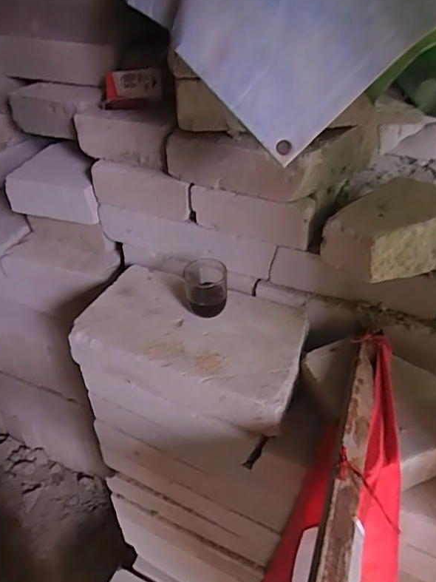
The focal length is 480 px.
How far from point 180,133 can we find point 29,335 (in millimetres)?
780

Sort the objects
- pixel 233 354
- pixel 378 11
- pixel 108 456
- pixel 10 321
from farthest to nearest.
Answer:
pixel 10 321 → pixel 108 456 → pixel 233 354 → pixel 378 11

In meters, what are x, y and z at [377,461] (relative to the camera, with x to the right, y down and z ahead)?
(0.181, 0.193, 0.546)

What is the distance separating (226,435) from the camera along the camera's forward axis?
690 millimetres

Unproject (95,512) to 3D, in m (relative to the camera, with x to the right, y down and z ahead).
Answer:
(-0.372, 0.672, 1.447)

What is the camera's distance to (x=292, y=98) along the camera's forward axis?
0.472 meters

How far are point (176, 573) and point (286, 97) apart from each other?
1.031 metres

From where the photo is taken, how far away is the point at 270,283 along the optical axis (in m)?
0.767

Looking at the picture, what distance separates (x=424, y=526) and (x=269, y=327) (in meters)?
0.316

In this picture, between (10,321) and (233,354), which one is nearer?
(233,354)

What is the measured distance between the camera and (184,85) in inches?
24.56

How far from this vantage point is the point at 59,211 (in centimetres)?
89.1

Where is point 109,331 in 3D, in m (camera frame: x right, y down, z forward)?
(-0.165, 0.062, 0.722)

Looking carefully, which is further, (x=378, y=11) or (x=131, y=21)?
(x=131, y=21)

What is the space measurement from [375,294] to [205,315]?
25.2cm

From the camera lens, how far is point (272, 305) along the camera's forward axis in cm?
76.0

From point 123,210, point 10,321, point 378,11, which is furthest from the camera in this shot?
point 10,321

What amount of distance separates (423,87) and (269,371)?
0.388m

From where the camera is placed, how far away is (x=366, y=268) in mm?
619

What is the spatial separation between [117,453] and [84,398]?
0.433 m

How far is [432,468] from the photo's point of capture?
0.576 metres

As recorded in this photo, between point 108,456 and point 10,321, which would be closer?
point 108,456

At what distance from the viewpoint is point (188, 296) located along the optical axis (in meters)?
0.726
